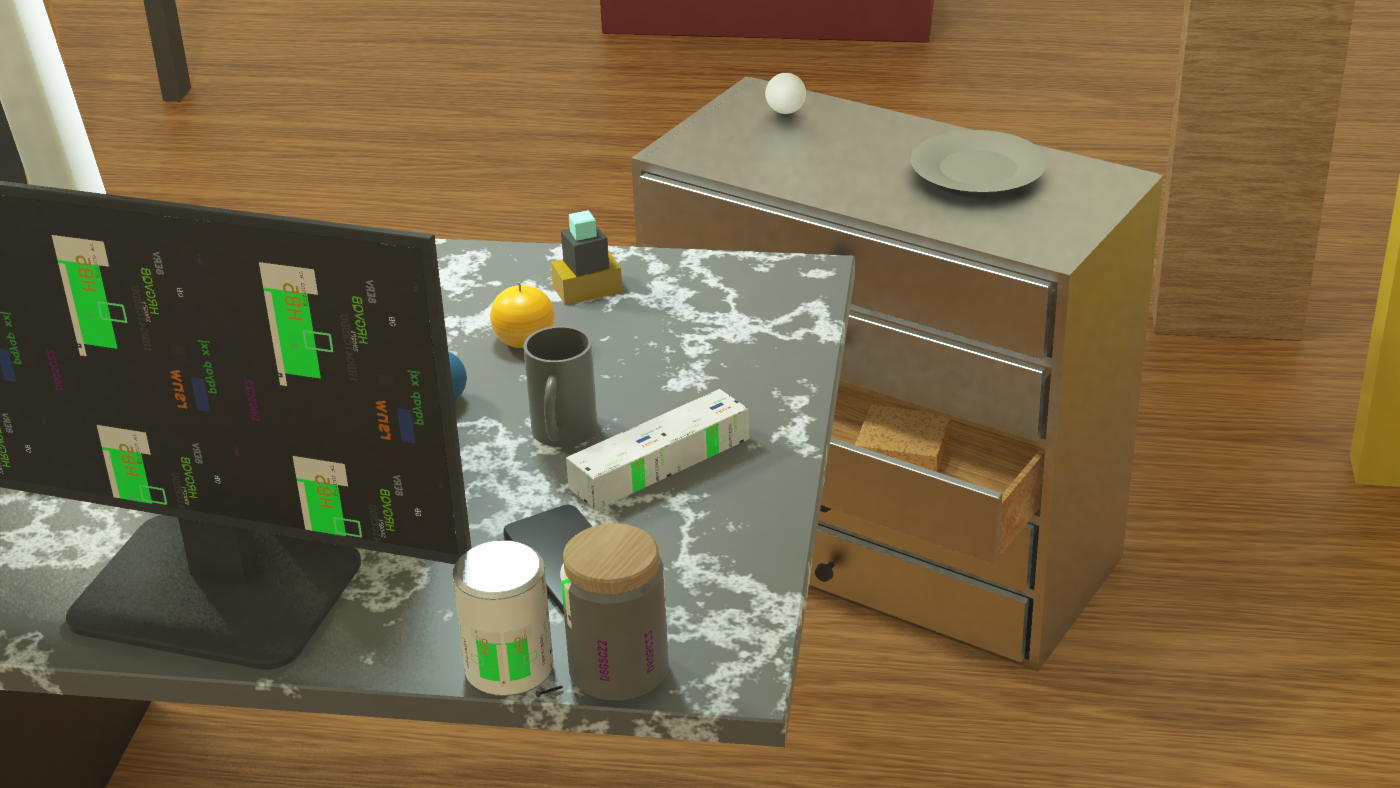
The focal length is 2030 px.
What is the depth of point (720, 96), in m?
2.906
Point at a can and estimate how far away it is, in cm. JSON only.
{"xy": [503, 617], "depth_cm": 161.6}
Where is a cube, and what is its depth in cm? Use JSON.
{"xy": [585, 253], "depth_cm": 216.3}
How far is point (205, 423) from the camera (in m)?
1.678
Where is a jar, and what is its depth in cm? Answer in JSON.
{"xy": [615, 612], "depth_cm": 159.9}
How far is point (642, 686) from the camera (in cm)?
164.8
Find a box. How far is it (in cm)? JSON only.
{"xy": [657, 449], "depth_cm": 189.1}
